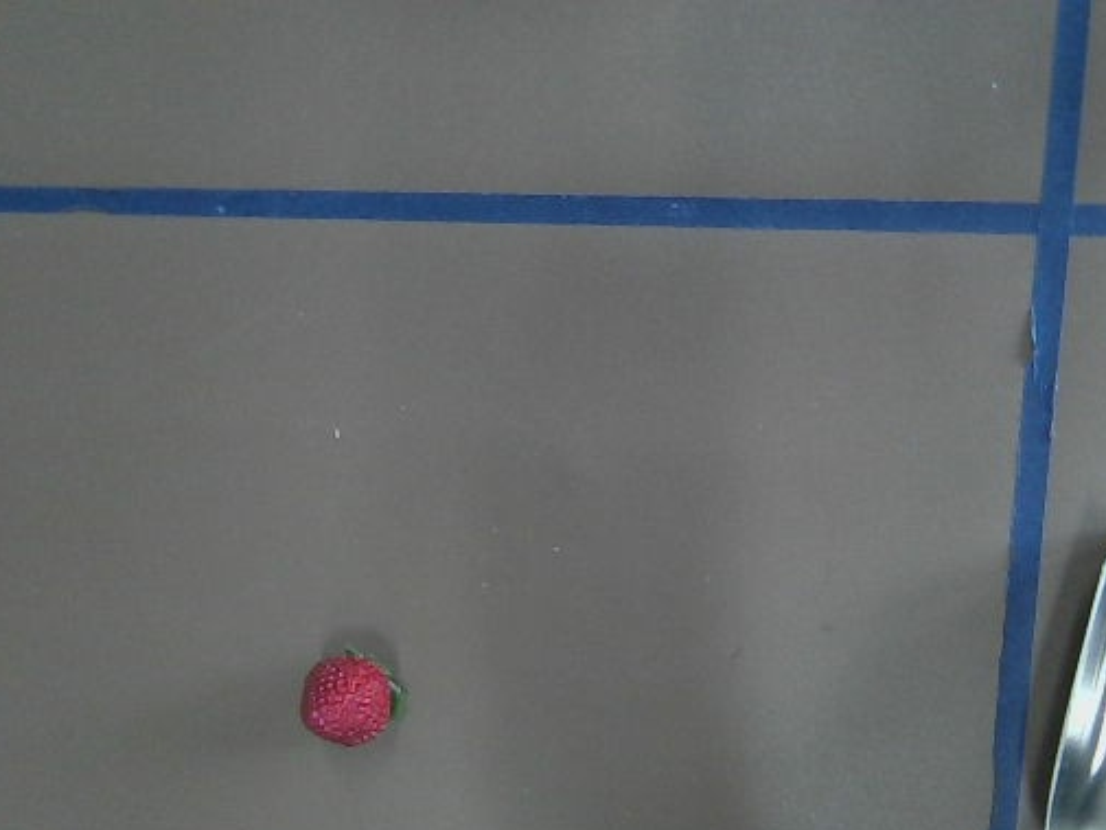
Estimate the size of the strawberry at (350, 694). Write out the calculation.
Physical size ≈ 3.0 cm
Edge pixels: (329, 738), (369, 658)
Size in pixels = √((369 - 329)² + (738 - 658)²) = 89 px
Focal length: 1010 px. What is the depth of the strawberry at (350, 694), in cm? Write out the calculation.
Distance from the camera = focal length × physical size / size in pixels = 1010 × 3.0 / 89 = 34.0 cm
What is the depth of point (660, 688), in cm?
35.6
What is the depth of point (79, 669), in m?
0.387
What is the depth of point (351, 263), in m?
0.360
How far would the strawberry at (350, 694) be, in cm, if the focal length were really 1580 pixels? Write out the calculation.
Distance from the camera = focal length × physical size / size in pixels = 1580 × 3.0 / 89 = 53.3 cm
